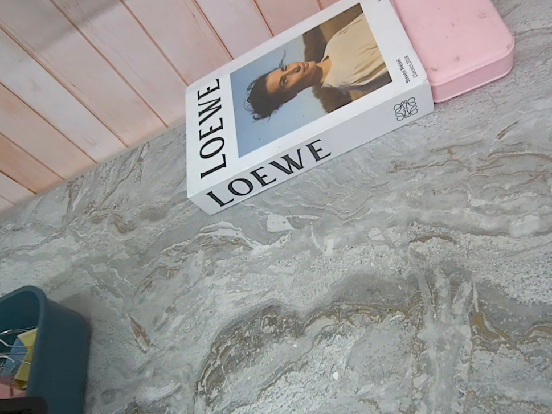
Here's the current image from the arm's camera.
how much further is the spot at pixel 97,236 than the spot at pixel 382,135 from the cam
How much farther the spot at pixel 97,236 is than the spot at pixel 382,135 from the camera: 6.4 inches.
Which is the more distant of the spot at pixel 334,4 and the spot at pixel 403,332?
When the spot at pixel 334,4 and the spot at pixel 403,332 are compared by camera distance, the farther is the spot at pixel 334,4.
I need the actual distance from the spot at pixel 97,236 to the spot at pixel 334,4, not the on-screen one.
A string stretched from the spot at pixel 97,236 to the spot at pixel 334,4 would measure 16.3 inches.
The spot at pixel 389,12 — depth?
In camera coordinates, the spot at pixel 389,12 has a depth of 16.6 inches.
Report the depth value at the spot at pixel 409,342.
Judging by eye, the spot at pixel 409,342 is 11.2 inches from the camera.
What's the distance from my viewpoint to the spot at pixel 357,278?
Judging by eye, the spot at pixel 357,278 is 13.1 inches from the camera.
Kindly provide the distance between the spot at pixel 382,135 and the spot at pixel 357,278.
The Euclidean distance from the spot at pixel 382,135 to the spot at pixel 357,278 measures 5.9 inches.
